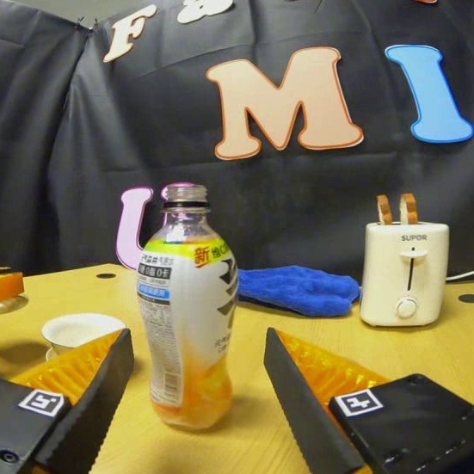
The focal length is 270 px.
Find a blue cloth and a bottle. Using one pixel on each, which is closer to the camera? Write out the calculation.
Blue cloth: pixel (298, 289), depth ≈ 45.6 cm
Bottle: pixel (187, 310), depth ≈ 14.0 cm
Comparison: 14.0 < 45.6
Answer: bottle
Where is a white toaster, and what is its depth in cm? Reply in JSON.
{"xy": [401, 272], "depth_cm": 29.2}
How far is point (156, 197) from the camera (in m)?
0.84
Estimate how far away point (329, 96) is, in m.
0.57
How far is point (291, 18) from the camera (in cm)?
60.7
